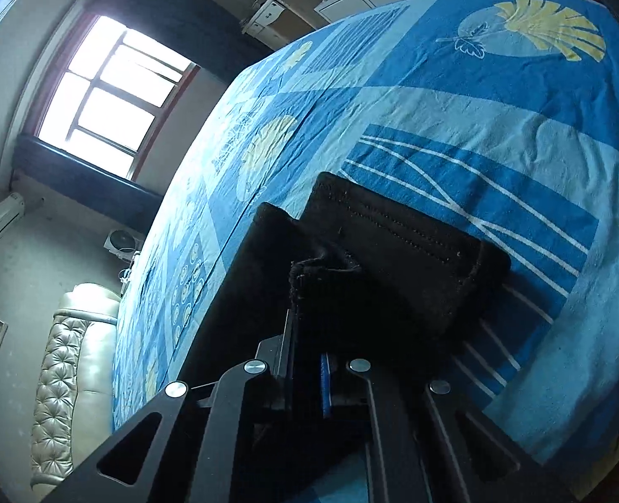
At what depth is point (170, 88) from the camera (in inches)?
85.53

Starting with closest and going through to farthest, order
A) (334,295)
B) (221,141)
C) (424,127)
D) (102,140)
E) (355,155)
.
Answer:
1. (334,295)
2. (424,127)
3. (355,155)
4. (221,141)
5. (102,140)

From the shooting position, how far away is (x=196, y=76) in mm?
2148

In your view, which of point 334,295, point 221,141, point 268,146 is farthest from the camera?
point 221,141

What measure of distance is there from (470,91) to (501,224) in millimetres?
92

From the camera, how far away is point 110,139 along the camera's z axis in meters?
2.117

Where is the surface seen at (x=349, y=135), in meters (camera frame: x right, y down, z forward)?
(0.032, -0.092, 0.188)

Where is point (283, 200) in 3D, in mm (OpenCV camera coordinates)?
(-24, -47, 234)

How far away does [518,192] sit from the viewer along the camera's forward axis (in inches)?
3.05

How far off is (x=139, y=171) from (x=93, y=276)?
131.3cm

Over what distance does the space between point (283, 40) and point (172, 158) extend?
1.765 meters

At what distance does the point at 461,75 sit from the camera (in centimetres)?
11.7

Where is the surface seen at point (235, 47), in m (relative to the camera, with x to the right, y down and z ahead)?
(-0.786, -2.161, 1.999)

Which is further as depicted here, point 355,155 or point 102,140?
point 102,140

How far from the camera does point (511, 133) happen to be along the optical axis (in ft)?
0.278

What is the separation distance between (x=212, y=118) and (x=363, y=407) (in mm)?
1270

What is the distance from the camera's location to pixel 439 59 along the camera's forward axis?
0.443 ft

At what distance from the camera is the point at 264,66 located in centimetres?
62.1

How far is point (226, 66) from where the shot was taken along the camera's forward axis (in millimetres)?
2102

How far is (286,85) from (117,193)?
2880 millimetres

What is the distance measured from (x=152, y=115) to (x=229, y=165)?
2803mm

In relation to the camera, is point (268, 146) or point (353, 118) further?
point (268, 146)

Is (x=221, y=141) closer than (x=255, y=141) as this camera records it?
No
